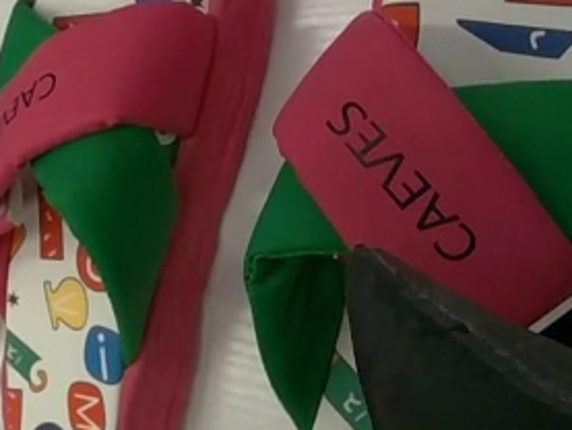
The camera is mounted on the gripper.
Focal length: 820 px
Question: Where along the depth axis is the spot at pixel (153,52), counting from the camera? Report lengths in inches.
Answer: Depth: 9.8 in.

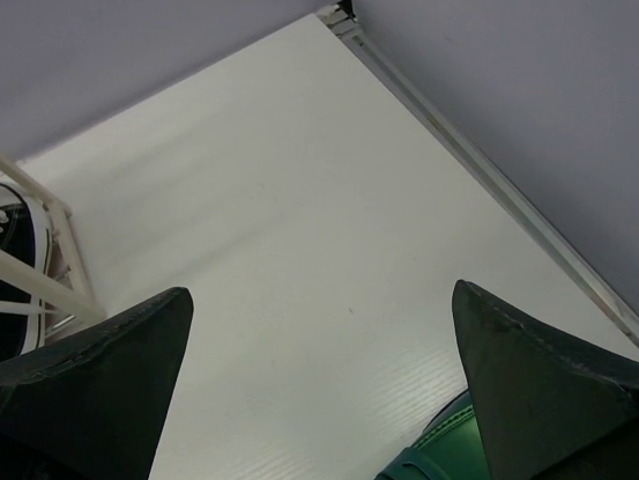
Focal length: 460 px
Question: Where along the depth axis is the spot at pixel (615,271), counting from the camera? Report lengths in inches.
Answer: Depth: 17.1 in.

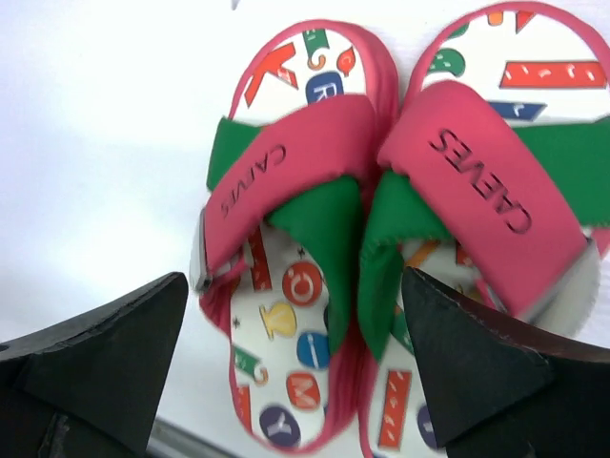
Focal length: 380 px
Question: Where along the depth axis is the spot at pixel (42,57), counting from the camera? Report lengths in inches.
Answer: Depth: 12.9 in.

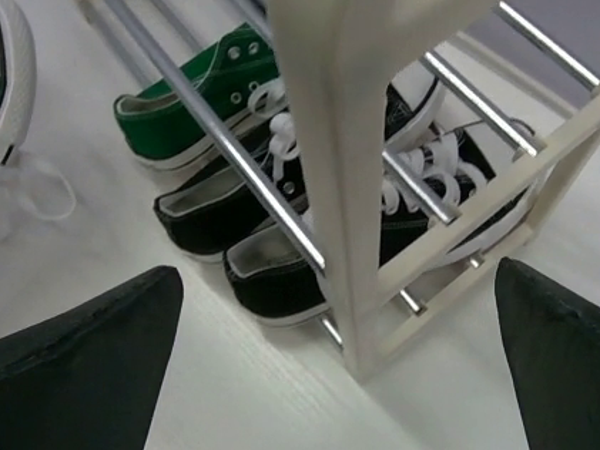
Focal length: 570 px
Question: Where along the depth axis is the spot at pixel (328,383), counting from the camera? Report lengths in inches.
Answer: Depth: 16.2 in.

